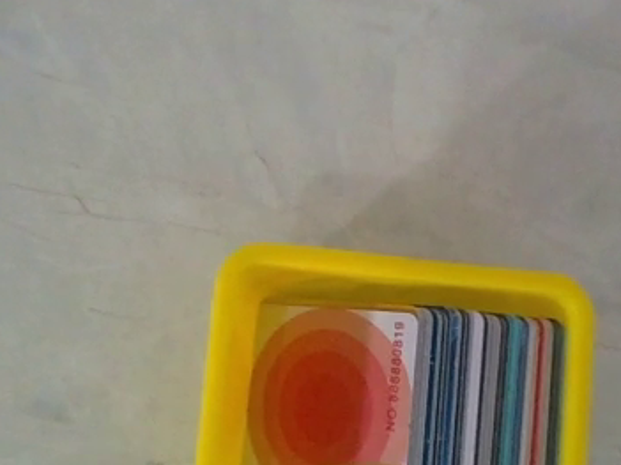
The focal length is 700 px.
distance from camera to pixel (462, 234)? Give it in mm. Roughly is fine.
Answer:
214
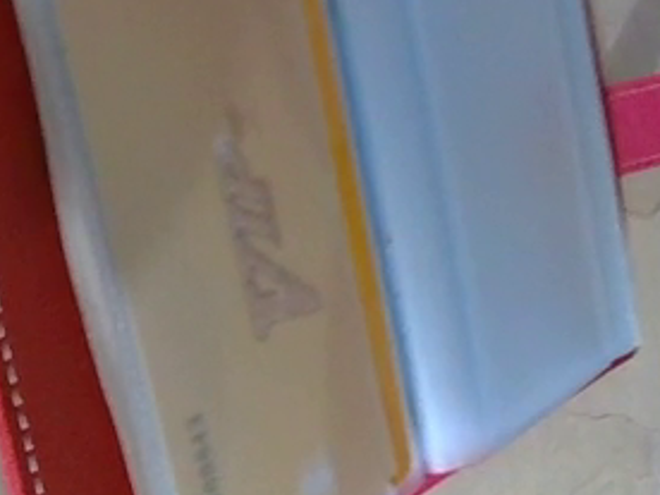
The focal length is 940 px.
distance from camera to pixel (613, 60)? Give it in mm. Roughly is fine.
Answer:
238
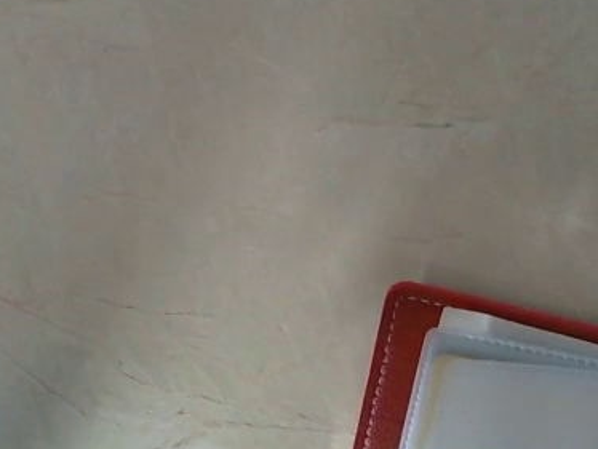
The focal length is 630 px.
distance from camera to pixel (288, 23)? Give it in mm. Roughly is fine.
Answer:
157
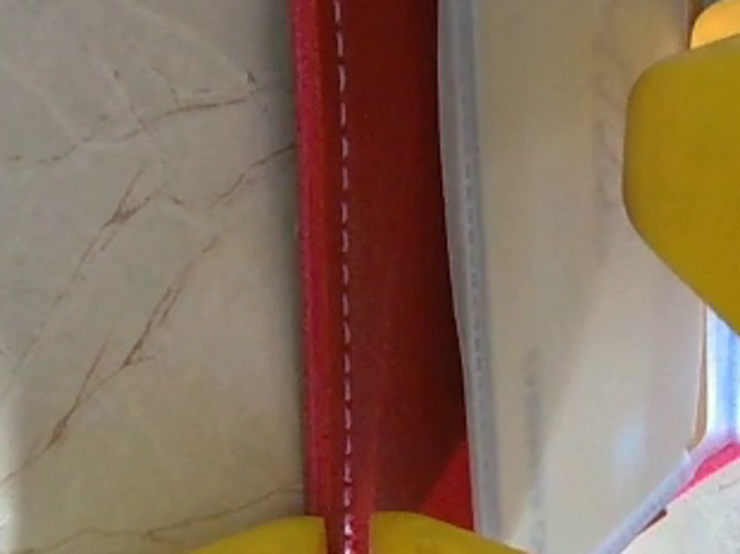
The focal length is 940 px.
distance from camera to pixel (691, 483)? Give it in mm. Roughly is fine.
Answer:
138
